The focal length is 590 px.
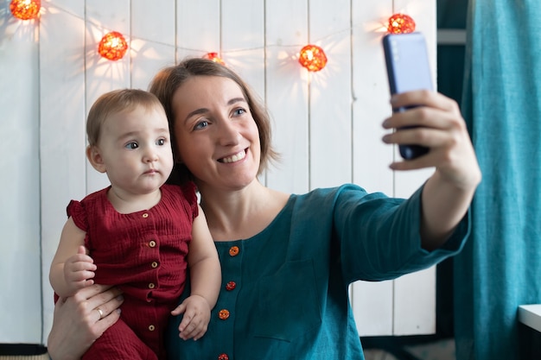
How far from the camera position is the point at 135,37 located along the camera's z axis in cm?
218

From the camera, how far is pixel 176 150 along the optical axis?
1.52 meters

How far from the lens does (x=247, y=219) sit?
1.47 m

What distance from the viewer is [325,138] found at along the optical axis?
2.27 metres

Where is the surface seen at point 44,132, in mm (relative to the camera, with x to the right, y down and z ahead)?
(-814, -171, 2131)

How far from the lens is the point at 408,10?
2295 mm

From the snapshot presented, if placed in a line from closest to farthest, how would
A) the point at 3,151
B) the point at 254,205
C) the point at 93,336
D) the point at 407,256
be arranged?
1. the point at 407,256
2. the point at 93,336
3. the point at 254,205
4. the point at 3,151

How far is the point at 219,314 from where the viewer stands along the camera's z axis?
1.30 m

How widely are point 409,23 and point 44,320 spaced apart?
1.74m

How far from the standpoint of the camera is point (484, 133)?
2.06 meters

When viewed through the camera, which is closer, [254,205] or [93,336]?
[93,336]

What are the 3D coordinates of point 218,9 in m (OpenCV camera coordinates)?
(-0.20, -0.64, 2.22)

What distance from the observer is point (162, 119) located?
4.33 feet

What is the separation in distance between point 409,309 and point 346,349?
1.09m

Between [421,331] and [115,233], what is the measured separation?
151 centimetres

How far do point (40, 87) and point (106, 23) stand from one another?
0.33m

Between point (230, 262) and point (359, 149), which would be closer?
point (230, 262)

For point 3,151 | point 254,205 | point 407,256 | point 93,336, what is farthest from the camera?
point 3,151

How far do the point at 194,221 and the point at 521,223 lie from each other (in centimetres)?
124

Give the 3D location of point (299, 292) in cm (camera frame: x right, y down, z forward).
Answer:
(6, 24, 128)

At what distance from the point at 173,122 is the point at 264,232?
1.21 ft

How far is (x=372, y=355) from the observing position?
233cm

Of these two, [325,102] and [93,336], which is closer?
[93,336]
